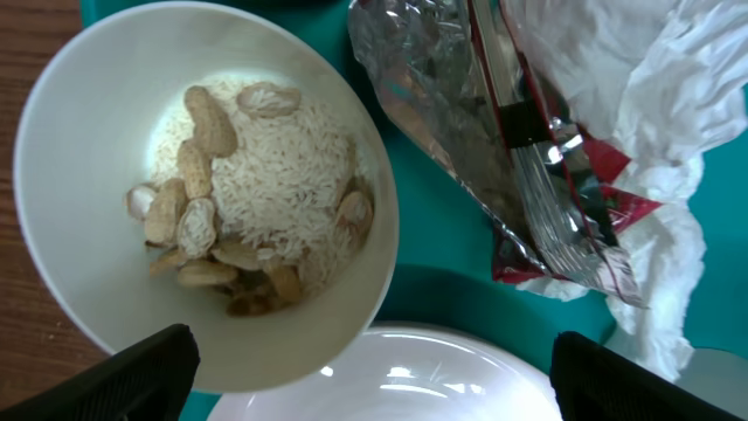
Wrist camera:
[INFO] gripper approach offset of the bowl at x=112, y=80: 0.05 meters
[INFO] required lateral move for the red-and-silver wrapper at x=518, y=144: right
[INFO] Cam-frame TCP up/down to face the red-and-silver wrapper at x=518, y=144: up
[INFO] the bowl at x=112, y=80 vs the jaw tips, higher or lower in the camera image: higher
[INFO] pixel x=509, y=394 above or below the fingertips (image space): below
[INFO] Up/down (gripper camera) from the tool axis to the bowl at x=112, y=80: up
